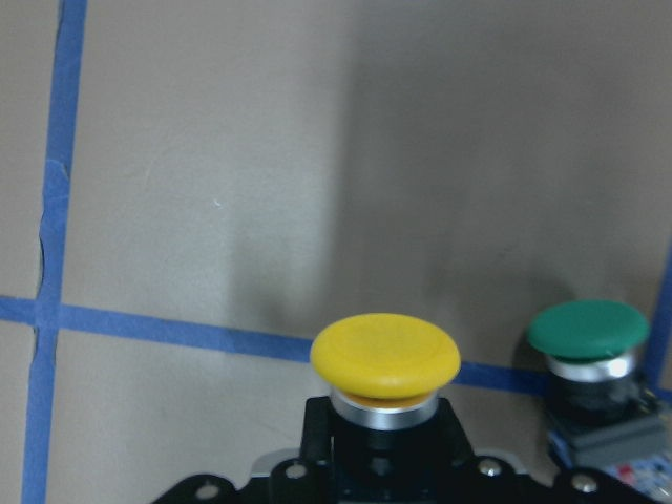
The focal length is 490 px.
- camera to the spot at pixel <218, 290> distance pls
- Roughly 0.189 m.
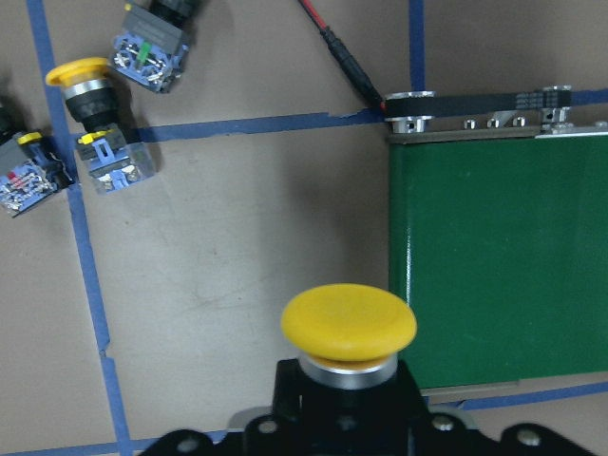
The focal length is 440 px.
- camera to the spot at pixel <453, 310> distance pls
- Roughly 0.262 m.
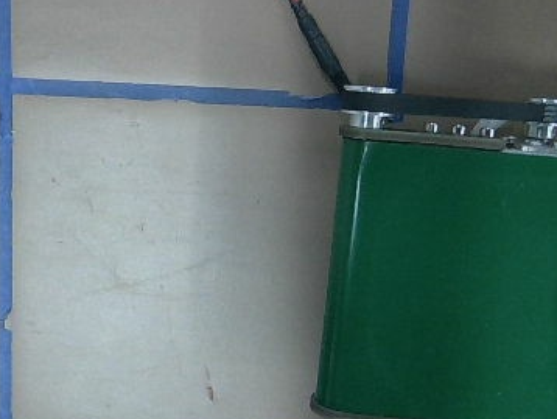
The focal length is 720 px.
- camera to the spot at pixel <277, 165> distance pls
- Roughly 0.449 m.
